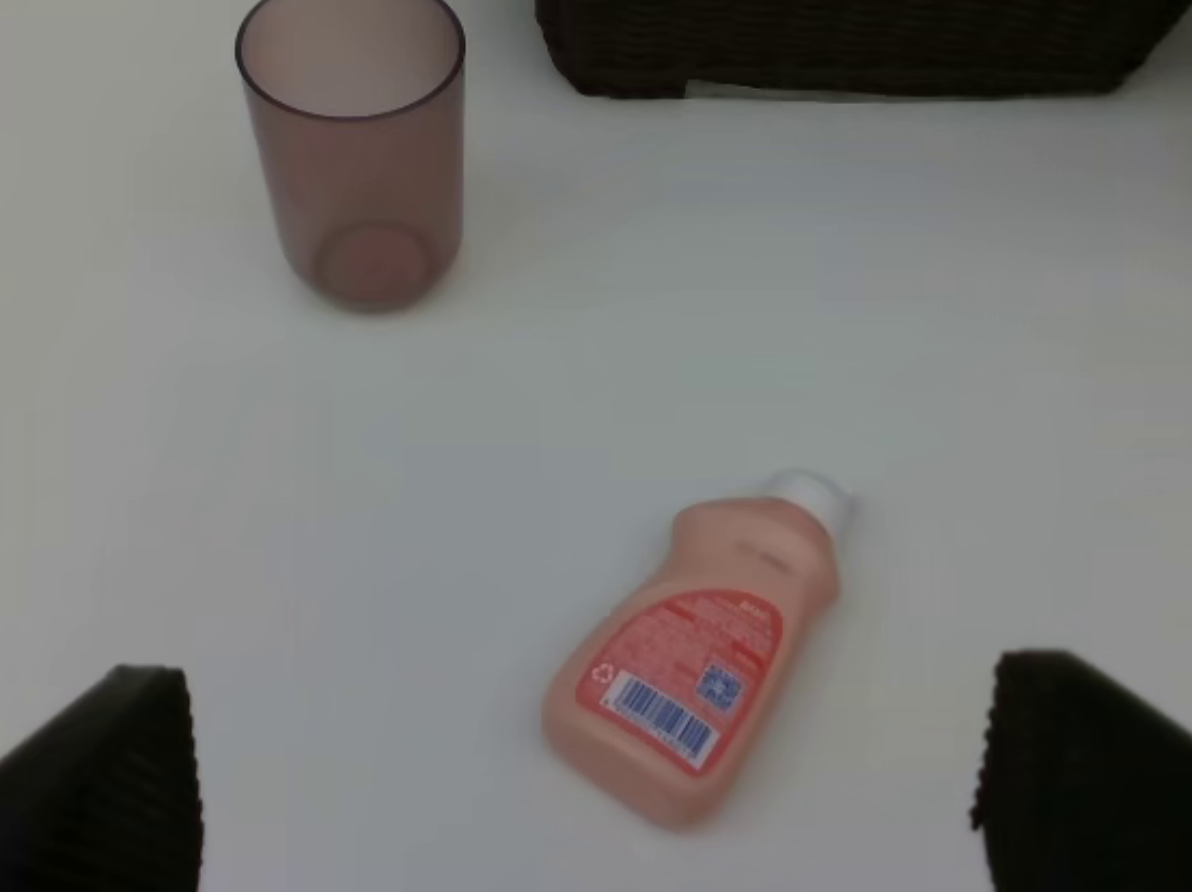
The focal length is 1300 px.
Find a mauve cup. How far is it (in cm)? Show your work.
Position in the image: (352, 141)
Opposite edges: (257, 142), (462, 142)
Span in pixels = 462 − 257 = 205 px
Real span ≈ 6.4 cm
Depth = focal length × real span / span in pixels = 1300 × 6.4 / 205 = 40.6 cm
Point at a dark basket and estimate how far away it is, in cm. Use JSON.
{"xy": [865, 9], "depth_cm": 48.8}
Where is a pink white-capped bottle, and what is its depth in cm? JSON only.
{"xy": [703, 658], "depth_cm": 36.2}
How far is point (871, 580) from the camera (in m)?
0.413
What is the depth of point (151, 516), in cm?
41.4
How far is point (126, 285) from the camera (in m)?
0.466
